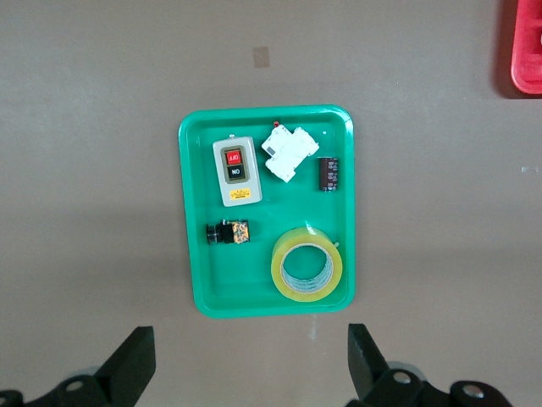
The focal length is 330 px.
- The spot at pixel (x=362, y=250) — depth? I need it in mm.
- 555 millimeters
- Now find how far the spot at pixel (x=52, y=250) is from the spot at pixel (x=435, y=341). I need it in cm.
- 68.5 centimeters
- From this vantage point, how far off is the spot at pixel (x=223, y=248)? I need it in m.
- 0.548 meters
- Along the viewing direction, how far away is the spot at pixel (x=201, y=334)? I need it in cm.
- 57.6 centimeters
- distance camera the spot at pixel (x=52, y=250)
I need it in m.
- 0.544 meters
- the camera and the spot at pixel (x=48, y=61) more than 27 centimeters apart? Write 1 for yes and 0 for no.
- 1
